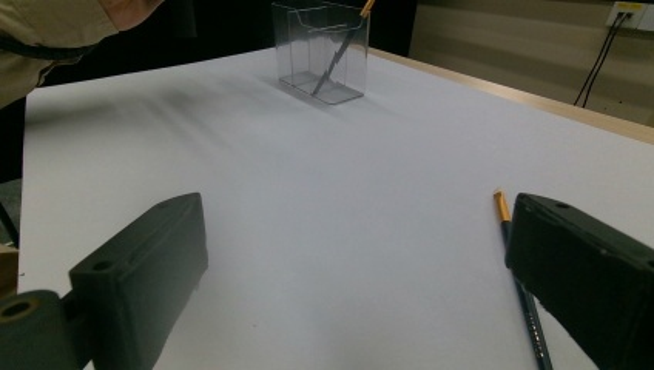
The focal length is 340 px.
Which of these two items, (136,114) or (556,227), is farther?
(136,114)

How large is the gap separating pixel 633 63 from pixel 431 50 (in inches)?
29.28

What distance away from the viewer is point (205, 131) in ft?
1.168

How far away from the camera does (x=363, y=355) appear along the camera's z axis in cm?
16.2

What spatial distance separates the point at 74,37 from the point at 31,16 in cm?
3.3

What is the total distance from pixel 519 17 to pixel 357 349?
1503mm

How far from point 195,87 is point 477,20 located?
4.377ft

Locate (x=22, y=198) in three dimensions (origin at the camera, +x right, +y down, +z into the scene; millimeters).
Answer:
(-247, 11, 270)

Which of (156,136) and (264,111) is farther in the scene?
(264,111)

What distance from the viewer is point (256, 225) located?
9.37 inches

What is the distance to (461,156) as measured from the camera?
0.310m

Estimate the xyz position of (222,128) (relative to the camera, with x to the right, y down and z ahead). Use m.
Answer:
(-0.112, -0.060, 0.362)

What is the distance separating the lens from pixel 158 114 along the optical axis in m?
0.394

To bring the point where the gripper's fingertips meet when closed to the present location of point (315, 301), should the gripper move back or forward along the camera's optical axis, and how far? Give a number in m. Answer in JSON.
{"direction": "forward", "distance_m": 0.075}

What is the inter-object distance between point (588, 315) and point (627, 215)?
0.236 metres

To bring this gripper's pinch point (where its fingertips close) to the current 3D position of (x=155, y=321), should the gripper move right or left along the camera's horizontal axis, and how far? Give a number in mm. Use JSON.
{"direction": "left", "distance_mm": 43}

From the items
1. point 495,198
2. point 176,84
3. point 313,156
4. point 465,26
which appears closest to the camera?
point 495,198

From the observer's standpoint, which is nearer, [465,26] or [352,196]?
[352,196]

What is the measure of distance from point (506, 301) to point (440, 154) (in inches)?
6.27

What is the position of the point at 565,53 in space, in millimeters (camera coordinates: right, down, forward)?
(875, -481, 1217)

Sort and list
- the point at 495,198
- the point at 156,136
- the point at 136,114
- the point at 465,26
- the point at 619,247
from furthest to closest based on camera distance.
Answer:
the point at 465,26, the point at 136,114, the point at 156,136, the point at 495,198, the point at 619,247

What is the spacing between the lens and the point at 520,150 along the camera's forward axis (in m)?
0.319

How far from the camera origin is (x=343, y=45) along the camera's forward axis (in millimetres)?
379

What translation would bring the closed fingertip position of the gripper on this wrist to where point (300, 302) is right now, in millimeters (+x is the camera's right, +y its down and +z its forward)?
(-24, 60, 74)

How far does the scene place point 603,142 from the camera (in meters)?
0.328

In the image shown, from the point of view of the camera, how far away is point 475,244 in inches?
8.65

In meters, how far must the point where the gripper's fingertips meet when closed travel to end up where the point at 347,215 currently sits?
0.134
